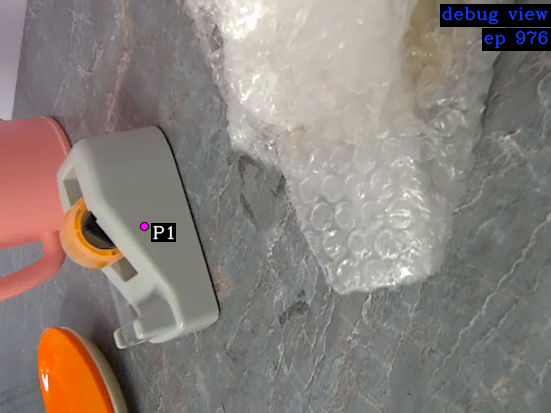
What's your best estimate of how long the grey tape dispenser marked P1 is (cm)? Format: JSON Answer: {"result_cm": 11.1}
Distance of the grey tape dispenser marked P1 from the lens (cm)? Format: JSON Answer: {"result_cm": 28.2}
